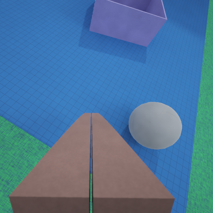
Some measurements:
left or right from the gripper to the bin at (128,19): right
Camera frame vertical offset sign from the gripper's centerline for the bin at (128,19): up
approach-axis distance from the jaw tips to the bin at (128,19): 13.1 centimeters
